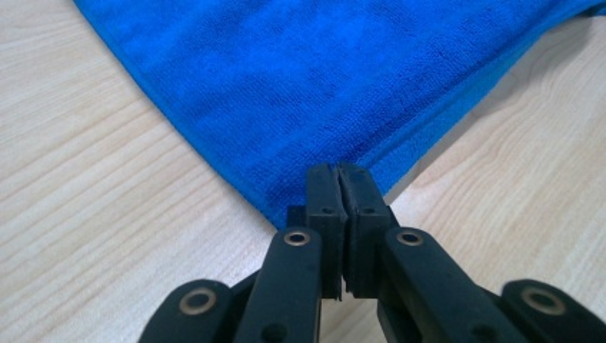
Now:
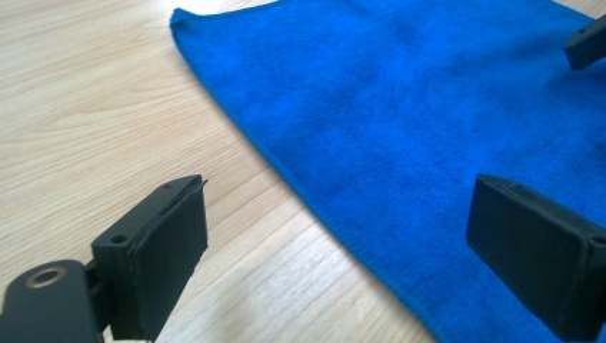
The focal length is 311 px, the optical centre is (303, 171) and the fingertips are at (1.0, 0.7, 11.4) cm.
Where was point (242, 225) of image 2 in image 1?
[112, 147]
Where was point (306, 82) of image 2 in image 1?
[193, 10]
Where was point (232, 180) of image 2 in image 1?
[108, 108]
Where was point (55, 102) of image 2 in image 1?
out of view
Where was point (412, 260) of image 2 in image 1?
[262, 164]
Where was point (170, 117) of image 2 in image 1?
[55, 52]
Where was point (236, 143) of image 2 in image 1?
[115, 74]
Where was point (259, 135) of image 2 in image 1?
[136, 64]
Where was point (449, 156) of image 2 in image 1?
[324, 72]
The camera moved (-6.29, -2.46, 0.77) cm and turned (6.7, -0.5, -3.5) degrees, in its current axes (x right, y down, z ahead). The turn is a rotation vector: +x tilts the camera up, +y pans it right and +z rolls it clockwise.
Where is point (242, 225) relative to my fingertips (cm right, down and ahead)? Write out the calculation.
Same point in image 1: (112, 147)
Lens distortion: small
Without the rotation = (112, 147) rotated by (-6.7, 0.5, 3.5) degrees = (117, 172)
Parallax in x = 117 - 242 = -125 px
Pixels from centre = 117 - 303 = -186 px
Depth = (focal length * move right - pixels from centre * move ahead) / parallax = (311 * (-6.29) - (-186) * 0.77) / (-125) = (-1956.19 - (-143.22)) / (-125) = -1812.97 / (-125) = 14.5 cm
Right of the camera = (x - centre x) * depth / focal length = (242 - 303) * 14.5 / 311 = -2.8 cm
Down from the camera = (y - centre y) * depth / focal length = (225 - 171) * 14.5 / 311 = 2.5 cm
Offset = (right, down, depth) - fingertips = (-2.8, 2.5, 14.5) - (1.0, 0.7, 11.4) = (-3.8, 1.8, 3.1) cm
Would closing now pinch that exact spot? no
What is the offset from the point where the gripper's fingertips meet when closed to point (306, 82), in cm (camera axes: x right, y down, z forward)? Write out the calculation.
Same point in image 1: (193, 10)
Lens distortion: small
Without the rotation = (193, 10) rotated by (-6.7, 0.5, 3.5) degrees = (210, 48)
Parallax in x = 210 - 306 = -96 px
Pixels from centre = 210 - 303 = -93 px
Depth = (focal length * move right - pixels from centre * move ahead) / parallax = (311 * (-6.29) - (-93) * 0.77) / (-96) = (-1956.19 - (-71.61)) / (-96) = -1884.58 / (-96) = 19.6 cm
Right of the camera = (x - centre x) * depth / focal length = (306 - 303) * 19.6 / 311 = 0.2 cm
Down from the camera = (y - centre y) * depth / focal length = (82 - 171) * 19.6 / 311 = -5.6 cm
Offset = (right, down, depth) - fingertips = (0.2, -5.6, 19.6) - (1.0, 0.7, 11.4) = (-0.8, -6.3, 8.2) cm
Would closing now pinch that exact spot? no
